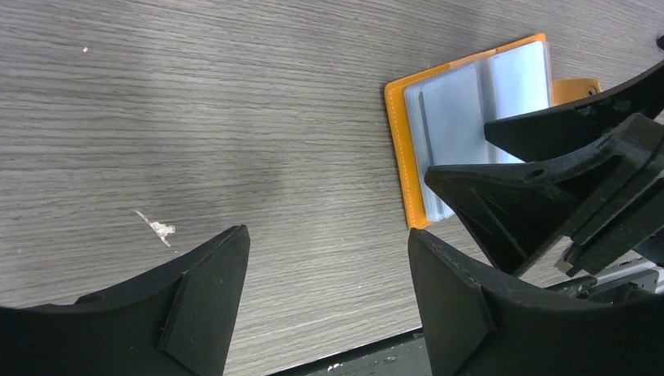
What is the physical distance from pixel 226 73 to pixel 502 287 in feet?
0.491

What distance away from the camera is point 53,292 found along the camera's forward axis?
0.499 feet

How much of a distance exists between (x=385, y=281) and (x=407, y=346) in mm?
65

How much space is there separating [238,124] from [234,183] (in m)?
0.030

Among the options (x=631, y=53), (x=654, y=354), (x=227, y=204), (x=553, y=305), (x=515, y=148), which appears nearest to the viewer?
(x=654, y=354)

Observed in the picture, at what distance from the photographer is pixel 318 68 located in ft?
0.633

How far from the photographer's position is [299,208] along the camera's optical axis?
0.203m

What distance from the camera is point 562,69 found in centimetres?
30.2

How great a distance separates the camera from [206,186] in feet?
0.576

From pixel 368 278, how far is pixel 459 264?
147 mm

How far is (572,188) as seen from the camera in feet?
0.475

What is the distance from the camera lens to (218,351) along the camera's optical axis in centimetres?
11.1

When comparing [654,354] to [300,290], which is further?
[300,290]

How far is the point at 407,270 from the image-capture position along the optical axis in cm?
25.5

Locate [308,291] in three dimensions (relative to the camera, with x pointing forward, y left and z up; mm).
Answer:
(217, 14, -64)

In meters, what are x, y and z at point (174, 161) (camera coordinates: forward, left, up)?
(0.166, 0.075, 0.013)

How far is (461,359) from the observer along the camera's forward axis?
0.293ft

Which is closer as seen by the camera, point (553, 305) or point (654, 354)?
point (654, 354)

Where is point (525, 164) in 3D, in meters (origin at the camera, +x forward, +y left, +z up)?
(0.171, -0.095, 0.012)

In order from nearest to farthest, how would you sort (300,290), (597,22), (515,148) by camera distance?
1. (300,290)
2. (515,148)
3. (597,22)

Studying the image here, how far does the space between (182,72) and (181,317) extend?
4.67 inches

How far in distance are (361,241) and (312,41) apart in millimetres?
124

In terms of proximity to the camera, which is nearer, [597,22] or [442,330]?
[442,330]
